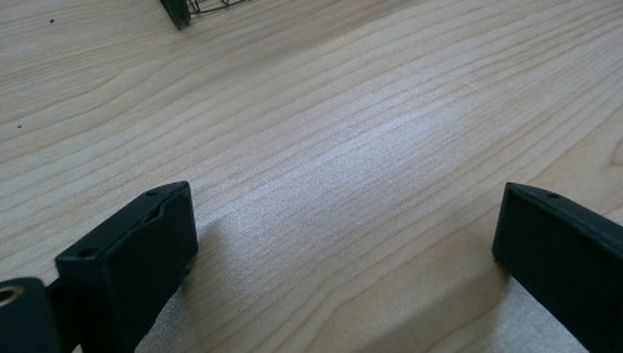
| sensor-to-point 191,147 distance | 0.11 m |
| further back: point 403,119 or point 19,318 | point 403,119 |
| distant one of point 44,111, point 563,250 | point 44,111 |
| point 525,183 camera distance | 0.11 m |
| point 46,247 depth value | 0.10 m |
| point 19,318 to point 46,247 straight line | 0.06 m |
